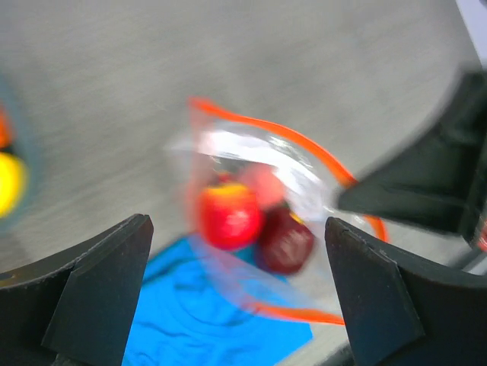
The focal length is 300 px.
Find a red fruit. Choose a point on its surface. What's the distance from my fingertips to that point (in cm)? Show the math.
Where the fingertips would meet: at (237, 221), depth ≈ 14.9 cm
Red fruit: at (286, 242), depth ≈ 33.8 cm
Ahead = object depth - fingertip depth = 33.8 - 14.9 = 18.9 cm
Right of the fingertips ≈ 5.1 cm
Down from the fingertips ≈ 4.6 cm
Distance = √(ahead² + right² + down²) = √(18.9² + 5.1² + 4.6²) = 20.1 cm
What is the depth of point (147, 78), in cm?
40.1
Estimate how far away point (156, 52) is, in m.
0.41
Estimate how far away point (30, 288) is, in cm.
6.4
